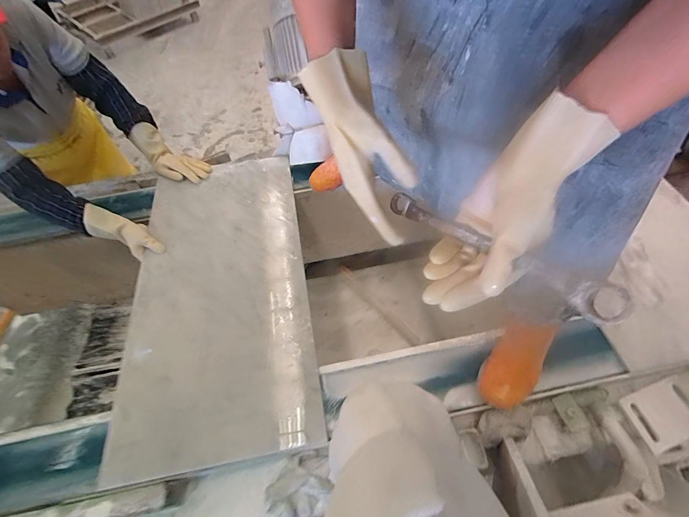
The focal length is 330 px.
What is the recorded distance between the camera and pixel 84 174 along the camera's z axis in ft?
4.204

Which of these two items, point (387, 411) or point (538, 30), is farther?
point (387, 411)

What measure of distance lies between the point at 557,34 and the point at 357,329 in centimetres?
103.1

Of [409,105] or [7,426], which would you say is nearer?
[409,105]

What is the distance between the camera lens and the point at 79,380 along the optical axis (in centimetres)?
106.3

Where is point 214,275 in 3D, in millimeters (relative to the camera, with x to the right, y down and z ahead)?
(-315, 42, 807)

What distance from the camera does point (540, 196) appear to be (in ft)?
0.861

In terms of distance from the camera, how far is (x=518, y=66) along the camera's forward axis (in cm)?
40.3

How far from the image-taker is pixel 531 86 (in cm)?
39.2

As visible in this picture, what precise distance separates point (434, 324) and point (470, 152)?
0.827 meters

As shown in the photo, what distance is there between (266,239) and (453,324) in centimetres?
72.8

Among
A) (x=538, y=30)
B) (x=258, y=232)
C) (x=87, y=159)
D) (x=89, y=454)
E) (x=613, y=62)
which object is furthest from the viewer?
(x=87, y=159)

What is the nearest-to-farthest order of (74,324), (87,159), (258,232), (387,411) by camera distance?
(387,411) < (258,232) < (87,159) < (74,324)

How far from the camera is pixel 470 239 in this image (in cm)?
32.2

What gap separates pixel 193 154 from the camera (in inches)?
94.38

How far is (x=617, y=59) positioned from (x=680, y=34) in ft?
0.108

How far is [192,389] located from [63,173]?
1015 millimetres

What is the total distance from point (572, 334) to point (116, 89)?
131.4cm

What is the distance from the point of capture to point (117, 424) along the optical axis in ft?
2.035

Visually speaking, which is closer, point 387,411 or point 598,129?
point 598,129

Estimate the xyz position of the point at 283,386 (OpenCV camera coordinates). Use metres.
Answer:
(-0.120, 0.254, 0.661)

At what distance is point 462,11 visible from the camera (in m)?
0.441

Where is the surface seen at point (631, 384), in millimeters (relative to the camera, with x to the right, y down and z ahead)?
(578, 254, 672)
